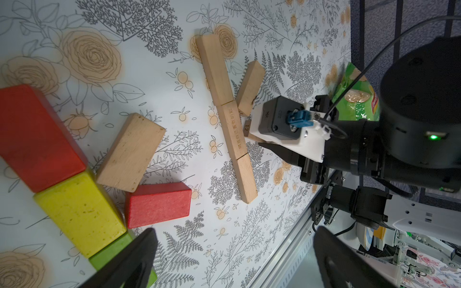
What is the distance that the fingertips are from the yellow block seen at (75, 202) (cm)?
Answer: 11.6 centimetres
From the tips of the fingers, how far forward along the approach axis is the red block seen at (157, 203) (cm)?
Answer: 5.1 centimetres
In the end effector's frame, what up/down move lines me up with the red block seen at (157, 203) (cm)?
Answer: 2.9 centimetres down
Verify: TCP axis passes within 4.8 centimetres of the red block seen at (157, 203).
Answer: No
